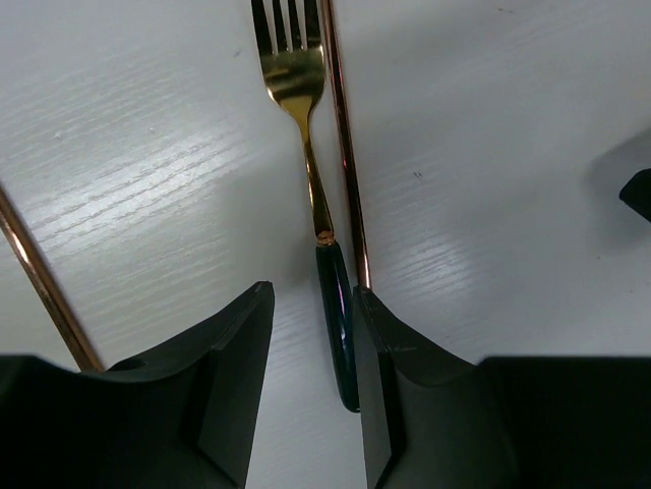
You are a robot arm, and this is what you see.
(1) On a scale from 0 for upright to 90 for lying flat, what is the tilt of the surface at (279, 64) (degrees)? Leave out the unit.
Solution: 88
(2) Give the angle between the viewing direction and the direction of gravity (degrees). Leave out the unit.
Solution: 16
